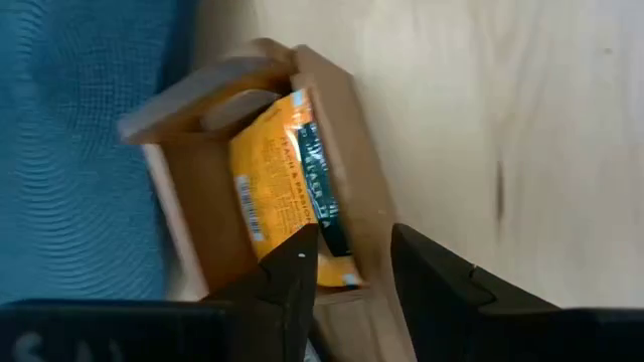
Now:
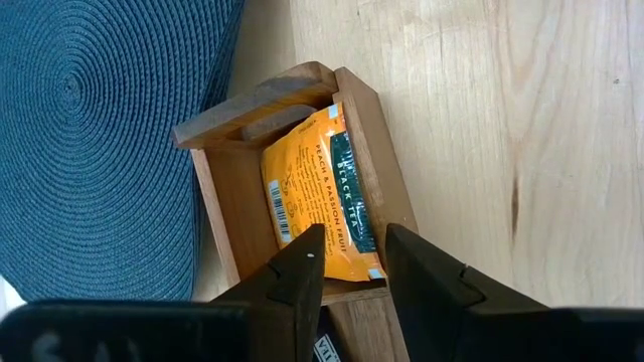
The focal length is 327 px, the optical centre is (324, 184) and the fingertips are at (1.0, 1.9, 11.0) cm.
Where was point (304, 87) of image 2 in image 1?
[257, 69]
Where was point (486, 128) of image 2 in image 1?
[468, 110]
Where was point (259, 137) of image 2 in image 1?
[221, 128]
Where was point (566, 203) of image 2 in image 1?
[555, 190]
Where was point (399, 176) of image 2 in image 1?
[375, 167]
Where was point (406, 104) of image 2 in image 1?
[380, 86]
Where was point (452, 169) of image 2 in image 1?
[432, 157]
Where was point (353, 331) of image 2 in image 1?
[334, 333]
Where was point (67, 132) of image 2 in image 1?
[27, 129]
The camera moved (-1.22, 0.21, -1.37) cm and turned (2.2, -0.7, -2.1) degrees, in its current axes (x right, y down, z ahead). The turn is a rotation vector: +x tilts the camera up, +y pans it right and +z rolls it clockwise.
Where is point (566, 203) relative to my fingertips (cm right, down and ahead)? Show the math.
Match in image 1: (555, 190)
Lens distortion: small
Corrected for the turn = (555, 190) rotated by (-2.2, 0.7, 2.1) degrees = (561, 211)
Shift in y = 211 − 203 = 8 px, too small to triangulate
Depth ≈ 13.2 cm
Right of the camera = (x − centre x) × depth / focal length = (566 − 324) × 13.2 / 327 = 9.8 cm
Down from the camera = (y − centre y) × depth / focal length = (203 − 184) × 13.2 / 327 = 0.8 cm
From the fingertips = (right, down, depth) − fingertips = (9.8, 0.8, 13.2) − (1.0, 1.9, 11.0) = (8.8, -1.1, 2.2) cm
Between the fingers? no
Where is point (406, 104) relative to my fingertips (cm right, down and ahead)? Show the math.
Match in image 1: (380, 86)
Lens distortion: small
Corrected for the turn = (380, 86) rotated by (-2.2, 0.7, 2.1) degrees = (387, 101)
Shift in x = 387 − 406 = -19 px
Pixels from centre = 387 − 324 = 63 px
Depth = (focal length × move right − pixels from centre × move ahead) / shift = (327 × (-1.22) − 63 × (-1.37)) / (-19) = (-398.94 − (-86.31)) / (-19) = -312.63 / (-19) = 16.5 cm
Right of the camera = (x − centre x) × depth / focal length = (406 − 324) × 16.5 / 327 = 4.1 cm
Down from the camera = (y − centre y) × depth / focal length = (104 − 184) × 16.5 / 327 = -4.0 cm
From the fingertips = (right, down, depth) − fingertips = (4.1, -4.0, 16.5) − (1.0, 1.9, 11.0) = (3.1, -5.9, 5.5) cm
Between the fingers? no
